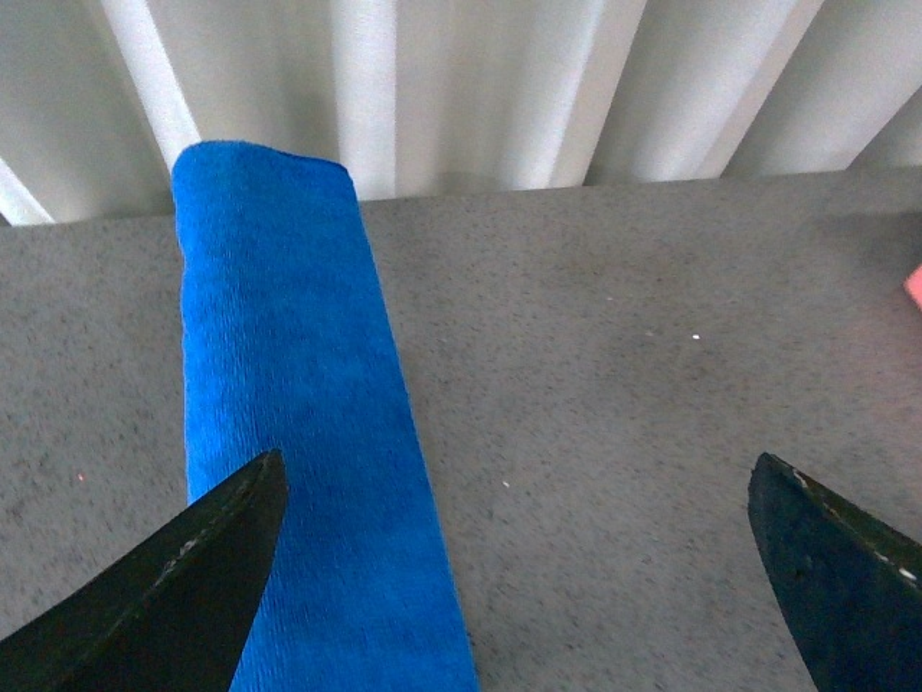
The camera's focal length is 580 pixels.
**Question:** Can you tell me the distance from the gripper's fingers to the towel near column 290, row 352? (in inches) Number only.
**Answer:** 7.5

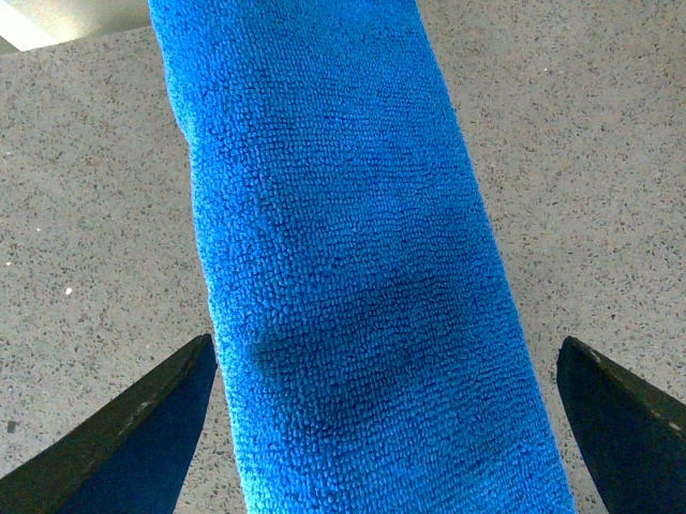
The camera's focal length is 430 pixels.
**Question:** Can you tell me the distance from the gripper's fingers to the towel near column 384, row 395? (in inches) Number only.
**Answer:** 0.7

